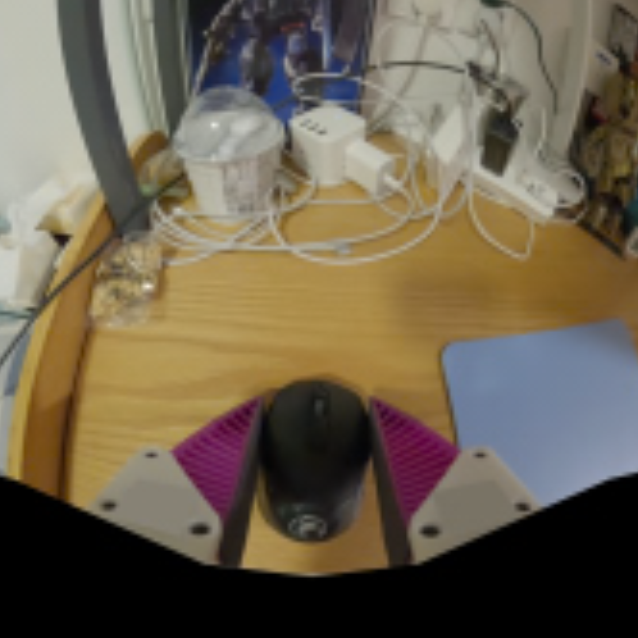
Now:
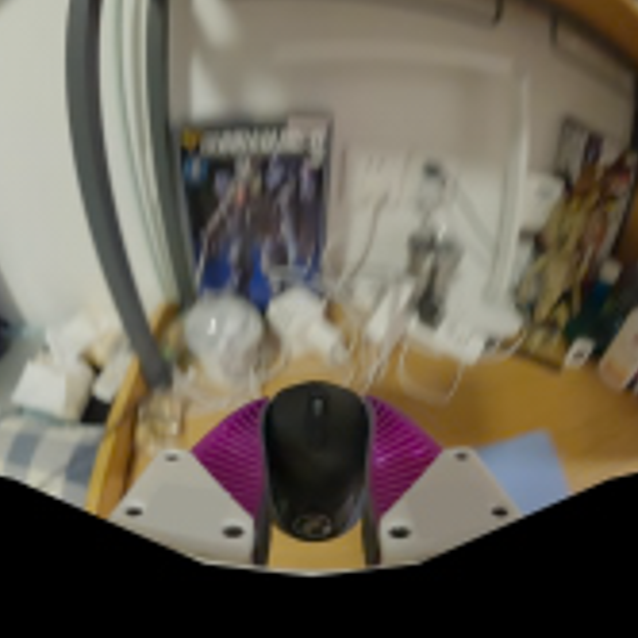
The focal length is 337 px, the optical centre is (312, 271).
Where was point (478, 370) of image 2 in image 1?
[549, 231]
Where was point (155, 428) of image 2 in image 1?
[120, 290]
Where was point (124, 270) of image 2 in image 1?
[93, 35]
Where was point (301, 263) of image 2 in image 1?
[338, 67]
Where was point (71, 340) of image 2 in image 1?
[34, 209]
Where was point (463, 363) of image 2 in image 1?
[534, 217]
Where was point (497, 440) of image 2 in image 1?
[585, 319]
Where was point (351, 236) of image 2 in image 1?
[394, 57]
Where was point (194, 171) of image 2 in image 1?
out of view
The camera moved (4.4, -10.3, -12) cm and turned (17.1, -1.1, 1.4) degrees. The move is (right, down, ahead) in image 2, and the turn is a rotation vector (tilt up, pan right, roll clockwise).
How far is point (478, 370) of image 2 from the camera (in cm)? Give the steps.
In image 1: (549, 231)
Lens distortion: too large to triangulate
Depth ≈ 44.2 cm
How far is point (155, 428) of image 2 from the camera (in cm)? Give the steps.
In image 1: (120, 290)
Lens distortion: too large to triangulate
Depth ≈ 34.1 cm
